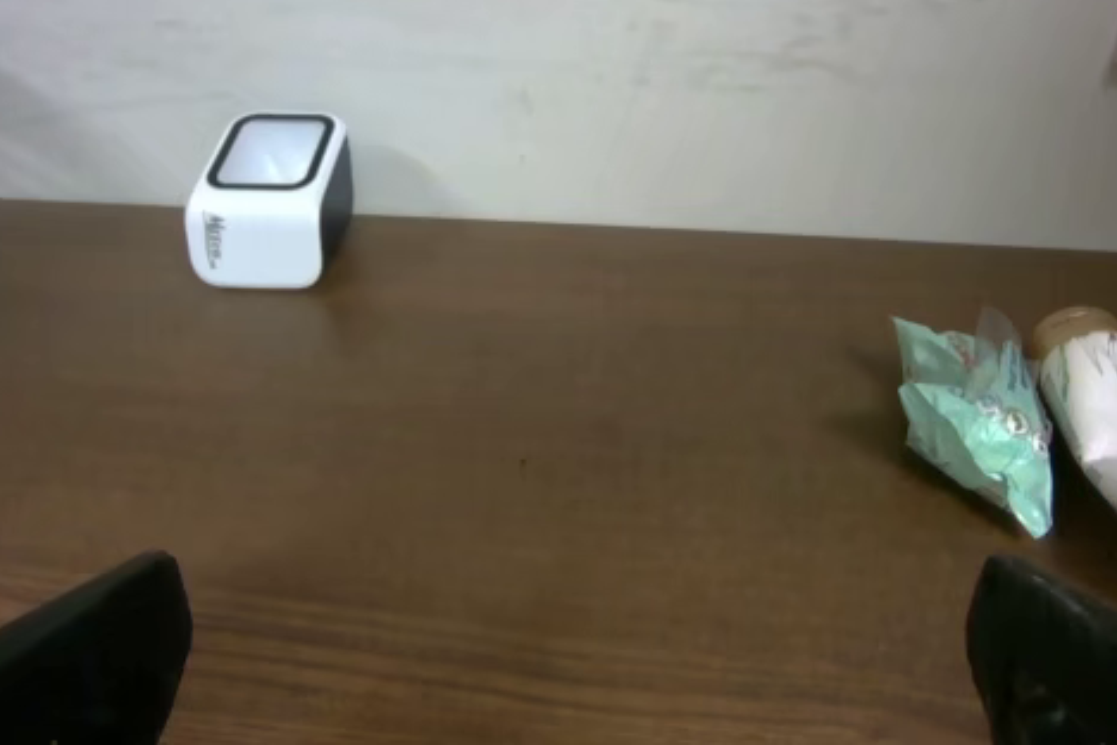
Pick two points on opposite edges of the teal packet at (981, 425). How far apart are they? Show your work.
Actual size ~ 5.9 cm
Edges: (909, 431), (1046, 420)
Apparent size = sqrt((1046 - 909)**2 + (431 - 420)**2) = 137 px
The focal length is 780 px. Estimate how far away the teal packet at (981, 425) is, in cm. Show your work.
Depth = focal length * actual size / apparent size = 780 * 5.9 / 137 = 33.6 cm
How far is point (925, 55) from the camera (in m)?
0.549
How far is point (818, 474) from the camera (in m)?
0.372
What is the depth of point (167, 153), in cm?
63.3
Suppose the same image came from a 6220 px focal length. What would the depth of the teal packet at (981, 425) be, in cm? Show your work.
Depth = focal length * actual size / apparent size = 6220 * 5.9 / 137 = 267.9 cm
